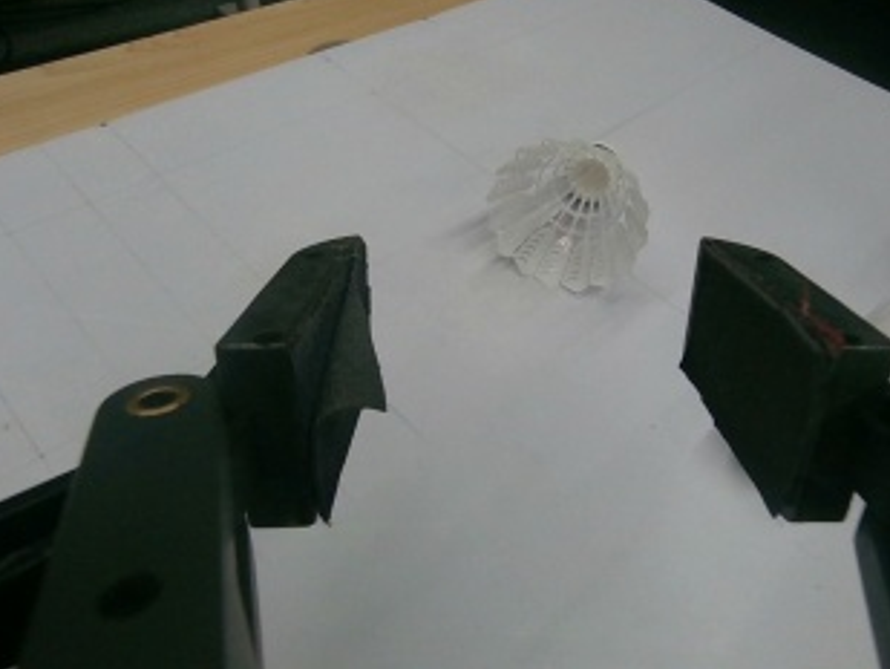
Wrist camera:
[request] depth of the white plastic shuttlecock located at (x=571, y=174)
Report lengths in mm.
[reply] about 251 mm
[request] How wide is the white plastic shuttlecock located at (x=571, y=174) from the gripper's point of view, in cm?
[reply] about 6.3 cm
